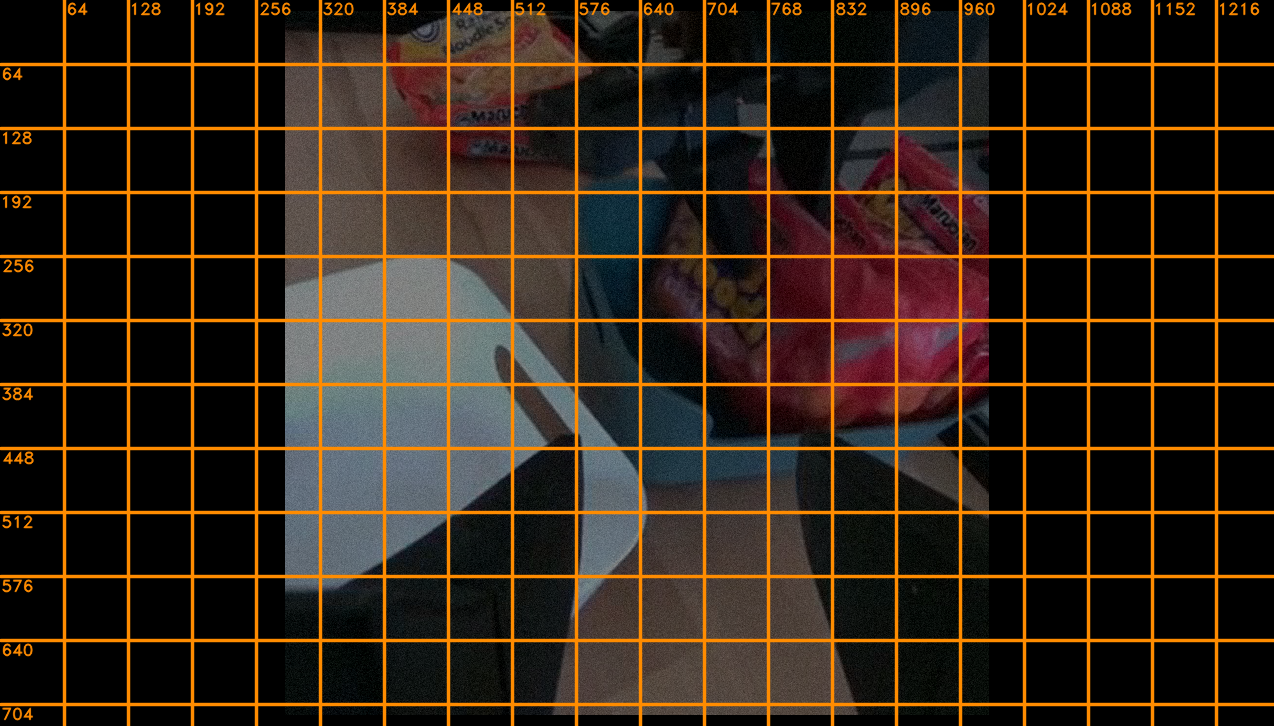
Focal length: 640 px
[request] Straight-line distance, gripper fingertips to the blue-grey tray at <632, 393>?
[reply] 13.8 cm.
